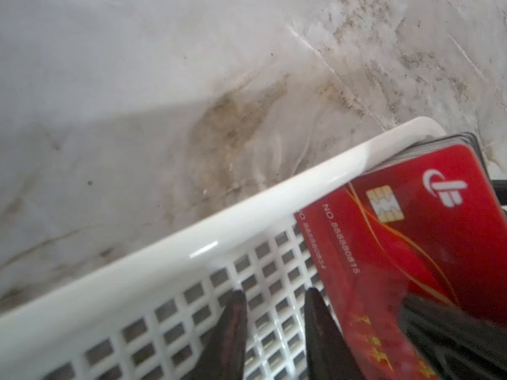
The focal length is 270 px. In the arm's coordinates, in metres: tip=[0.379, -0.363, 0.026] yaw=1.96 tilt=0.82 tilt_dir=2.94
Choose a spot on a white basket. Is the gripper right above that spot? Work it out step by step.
White basket: pixel (123, 324)
Going straight down, the gripper lands at: (259, 301)
Offset right in the picture ≈ -0.046 m
Offset up in the picture ≈ 0.001 m
Picture right, in the arm's axes = (cos(yaw), sin(yaw)) = (cos(1.96), sin(1.96)) = (-0.379, 0.925)
Picture up, in the arm's axes = (-sin(yaw), cos(yaw)) = (-0.925, -0.379)
Move = offset right · picture right + offset up · picture up = -0.046 · (-0.379, 0.925) + 0.001 · (-0.925, -0.379) = (0.017, -0.043) m
New position = tip + move = (0.379, -0.363) + (0.017, -0.043) = (0.396, -0.406) m
Distance to move = √(0.017² + (-0.043)²) = 0.046 m
Lined up (within 0.02 m)? 0.046 ≥ 0.02, so no
